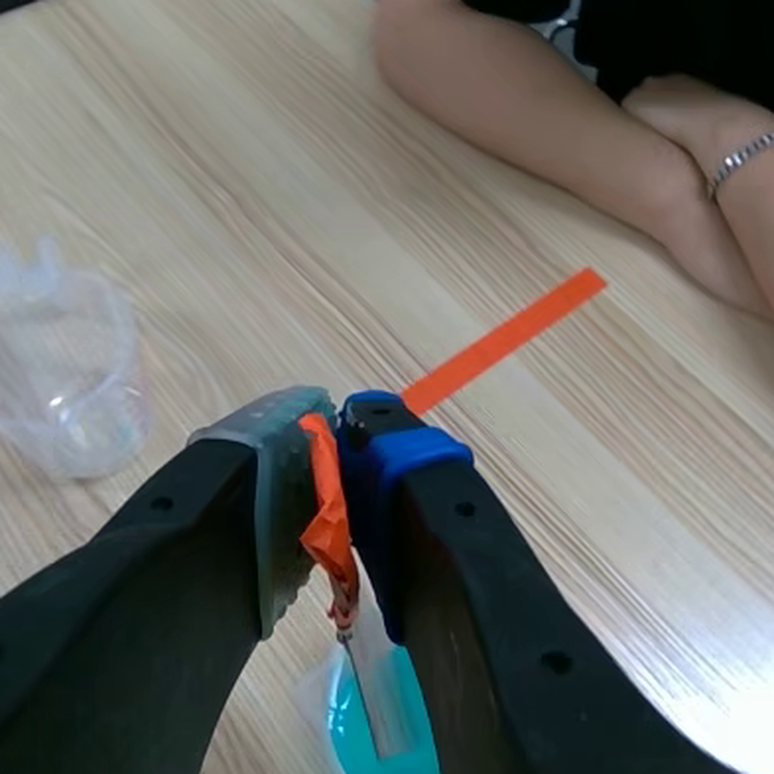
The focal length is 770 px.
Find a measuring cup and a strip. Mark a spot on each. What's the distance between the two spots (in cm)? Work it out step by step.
Measuring cup: at (42, 365), depth ≈ 47.5 cm
Strip: at (459, 371), depth ≈ 48.0 cm
Gap in the image plane ≈ 25.9 cm
Depth gap = 48.0 − 47.5 = 0.5 cm
Total distance = √(gap in the image plane² + depth gap²) = √(25.9² + 0.5²) = 25.9 cm
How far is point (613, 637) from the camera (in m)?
0.404
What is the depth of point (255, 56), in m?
0.621
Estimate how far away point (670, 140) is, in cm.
50.3
